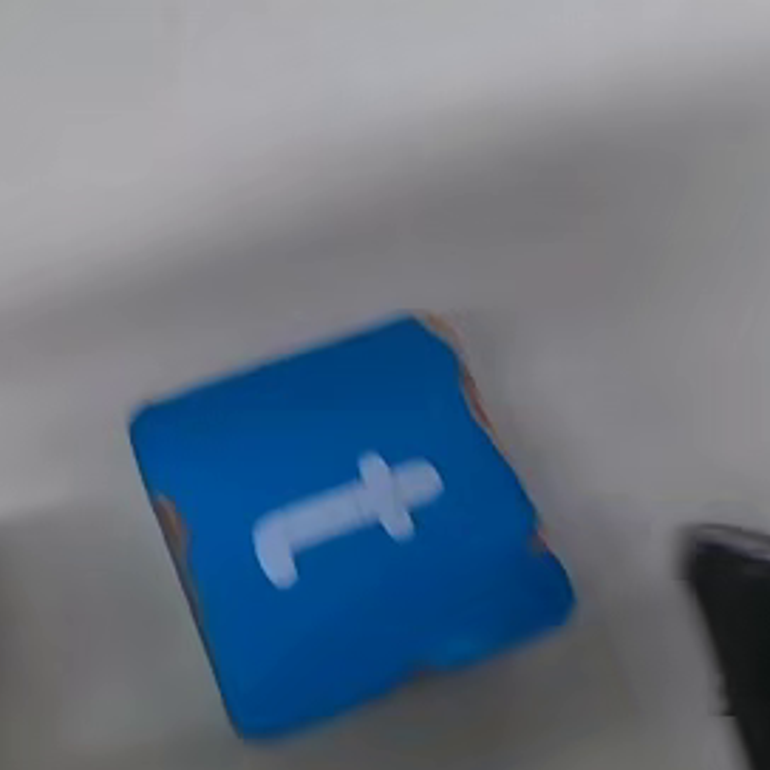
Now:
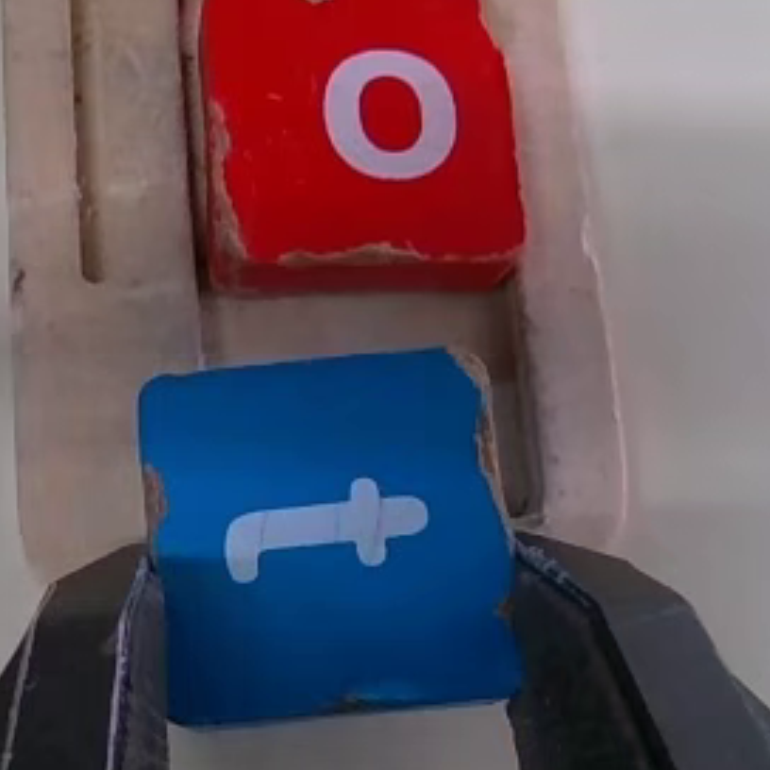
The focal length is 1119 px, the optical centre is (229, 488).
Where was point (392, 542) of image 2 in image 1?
moved
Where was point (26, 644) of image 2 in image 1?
on the gripper
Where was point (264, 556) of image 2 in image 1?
moved
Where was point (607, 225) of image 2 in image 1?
out of view
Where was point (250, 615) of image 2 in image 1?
moved
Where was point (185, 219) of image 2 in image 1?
out of view
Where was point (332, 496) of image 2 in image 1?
moved
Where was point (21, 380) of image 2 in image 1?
out of view
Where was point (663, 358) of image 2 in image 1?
out of view
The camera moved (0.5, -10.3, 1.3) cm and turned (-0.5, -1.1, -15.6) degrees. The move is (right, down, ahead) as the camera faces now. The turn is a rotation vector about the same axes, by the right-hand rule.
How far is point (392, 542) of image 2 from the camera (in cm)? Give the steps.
In image 1: it moved, so can't triangulate
Depth by eye: about 9.3 cm
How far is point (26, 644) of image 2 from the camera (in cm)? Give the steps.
In image 1: it moves with the camera, so can't triangulate
Depth by eye: about 7.9 cm
